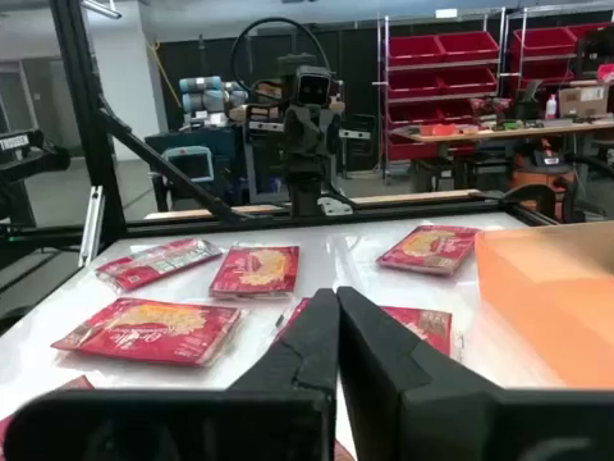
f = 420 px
Which has the larger distance to the camera, point <540, 163> or point <322, 32>? Answer: Point <322, 32>.
Which is closer: point <326, 242>, point <443, 45>? Answer: Point <326, 242>.
From where this photo was taken, how far away is point <211, 19>? Round it. Answer: 458 centimeters.
